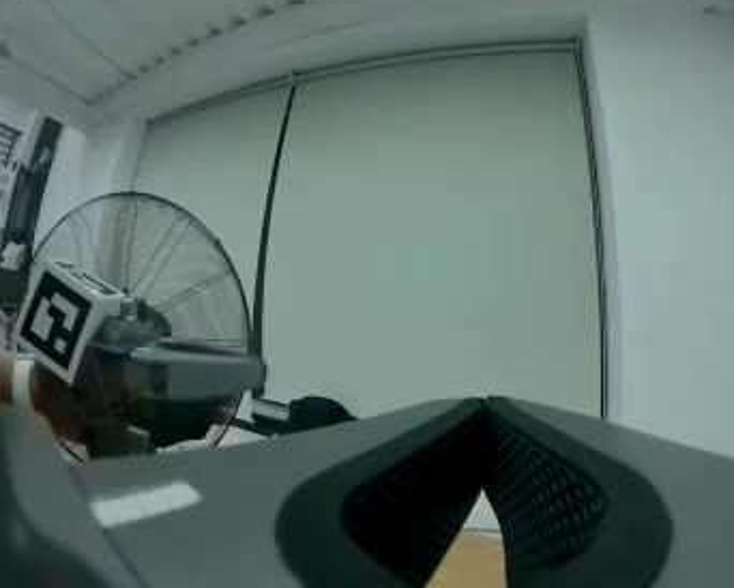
What distance separates pixel 514,280 from the camera?
A) 274 centimetres
B) 57 centimetres
C) 125 centimetres
Answer: C
What's the depth to pixel 292,69?
A) 259 centimetres
B) 374 centimetres
C) 179 centimetres
Answer: C
Which has the larger depth value, pixel 617,288 or pixel 350,13?
A) pixel 617,288
B) pixel 350,13
Answer: B
What's the difference between how far pixel 265,230 is and how far pixel 546,376 is from the camera?
A) 66 centimetres
B) 140 centimetres
Answer: A
What depth does the camera see pixel 404,147 at?
A) 149 centimetres
B) 75 centimetres
C) 296 centimetres
Answer: A
Estimate how far pixel 265,230 lies from pixel 350,13 in the physical scene.
A) 126 centimetres
B) 242 centimetres
Answer: A
